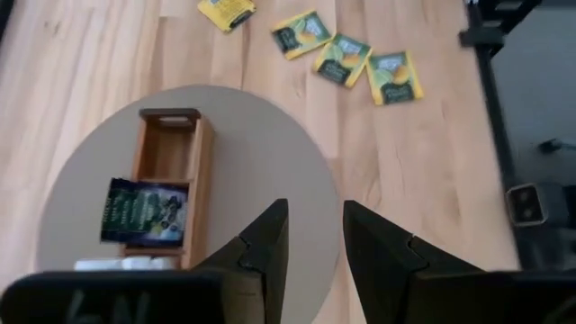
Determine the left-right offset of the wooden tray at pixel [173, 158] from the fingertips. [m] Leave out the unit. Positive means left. +0.164
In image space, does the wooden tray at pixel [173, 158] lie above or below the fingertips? above
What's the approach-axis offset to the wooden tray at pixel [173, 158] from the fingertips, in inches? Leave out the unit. 10.3
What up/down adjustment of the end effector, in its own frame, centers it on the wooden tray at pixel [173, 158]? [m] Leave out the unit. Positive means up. -0.067
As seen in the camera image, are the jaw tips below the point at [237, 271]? no
